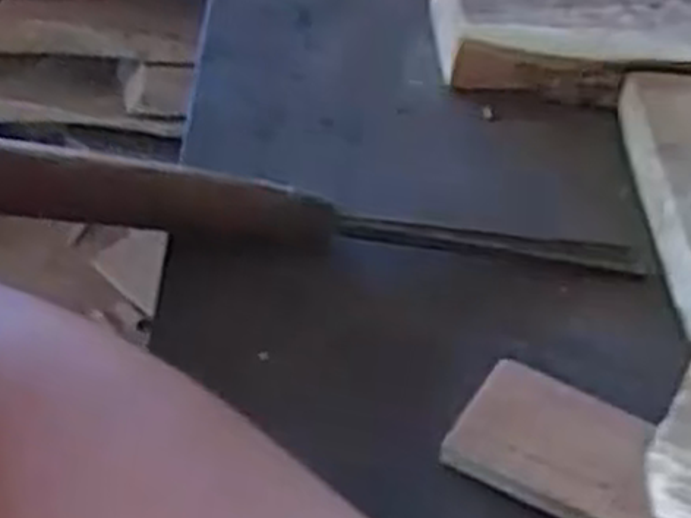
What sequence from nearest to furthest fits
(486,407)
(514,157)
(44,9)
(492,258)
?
1. (486,407)
2. (492,258)
3. (514,157)
4. (44,9)

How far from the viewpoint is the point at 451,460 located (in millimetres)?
416

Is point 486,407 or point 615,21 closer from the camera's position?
point 486,407

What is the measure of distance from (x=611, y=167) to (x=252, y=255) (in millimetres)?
179

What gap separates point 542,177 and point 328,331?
140mm

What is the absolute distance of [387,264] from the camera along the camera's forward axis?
46.7cm

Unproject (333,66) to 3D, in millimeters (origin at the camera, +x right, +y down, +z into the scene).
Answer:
(-6, -94, 559)

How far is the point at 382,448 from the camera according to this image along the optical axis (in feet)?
1.39

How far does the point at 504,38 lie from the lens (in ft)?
1.73

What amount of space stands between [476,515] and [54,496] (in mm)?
157

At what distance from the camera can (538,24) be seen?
53.1 centimetres

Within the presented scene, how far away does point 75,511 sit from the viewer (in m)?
0.32

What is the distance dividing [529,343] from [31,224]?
202mm

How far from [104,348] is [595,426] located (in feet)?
0.58

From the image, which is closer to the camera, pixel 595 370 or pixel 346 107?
pixel 595 370

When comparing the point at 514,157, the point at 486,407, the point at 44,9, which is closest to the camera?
the point at 486,407

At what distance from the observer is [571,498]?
39.8 centimetres

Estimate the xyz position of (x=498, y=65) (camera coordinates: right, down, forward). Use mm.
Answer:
(72, -91, 539)

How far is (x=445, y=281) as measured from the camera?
0.47 meters

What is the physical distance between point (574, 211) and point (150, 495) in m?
0.26

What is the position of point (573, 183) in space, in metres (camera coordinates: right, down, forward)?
(0.103, -0.034, 0.524)

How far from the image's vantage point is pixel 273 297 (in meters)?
0.45
